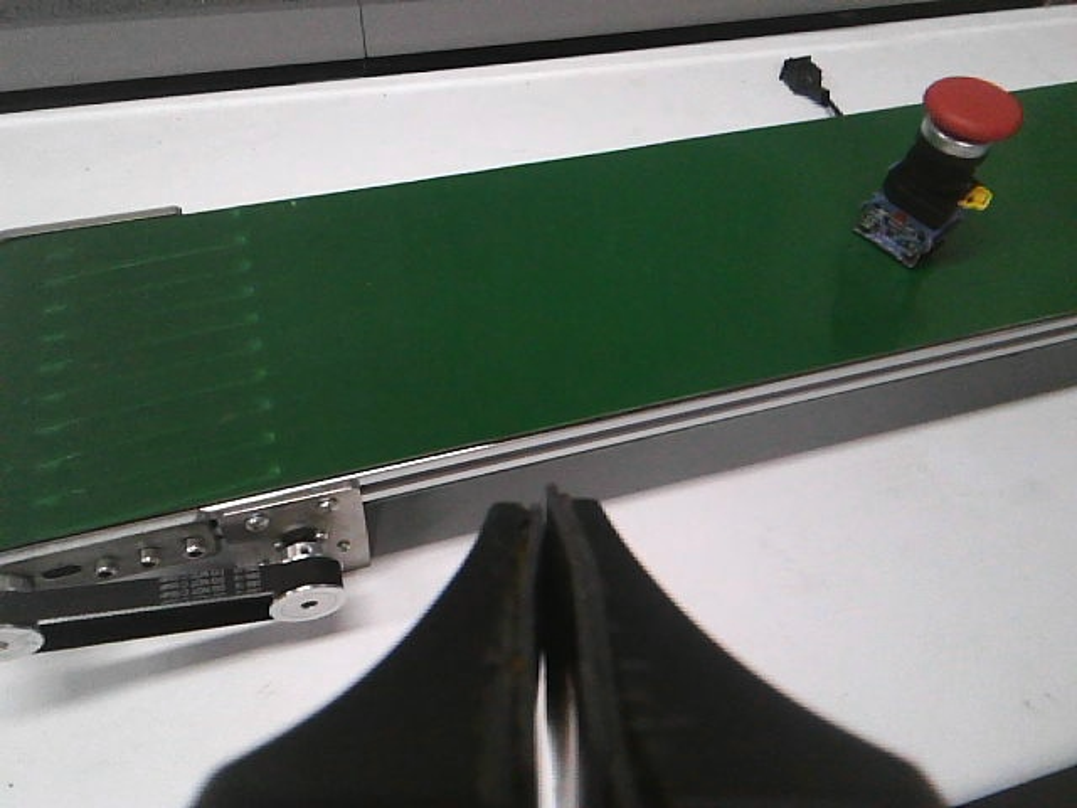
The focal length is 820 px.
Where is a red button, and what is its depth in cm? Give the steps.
Location: (973, 110)
Opposite edges: (928, 110), (1022, 110)
Size in the image = 1022 − 928 = 94 px
Actual size ≈ 3.4 cm
Depth = focal length × actual size / size in the image = 820 × 3.4 / 94 = 29.7 cm
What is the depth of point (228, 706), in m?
0.314
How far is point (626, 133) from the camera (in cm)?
53.1
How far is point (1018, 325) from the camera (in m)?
0.361
